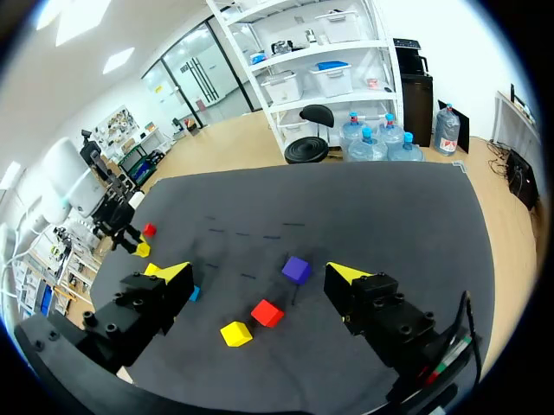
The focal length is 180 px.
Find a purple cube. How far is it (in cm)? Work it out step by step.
Position in the image: (295, 269)
Endpoints: (290, 279), (303, 260)
Size in the image = sqrt((303 - 290)^2 + (279 - 260)^2) = 23 px
Physical size: about 3.3 cm
Distance = focal length * physical size / size in the image = 180 * 3.3 / 23 = 25.8 cm
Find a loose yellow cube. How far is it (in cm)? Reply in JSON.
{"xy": [236, 333], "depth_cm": 20.7}
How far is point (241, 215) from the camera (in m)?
0.412
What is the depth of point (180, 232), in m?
0.461
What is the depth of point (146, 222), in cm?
58.4
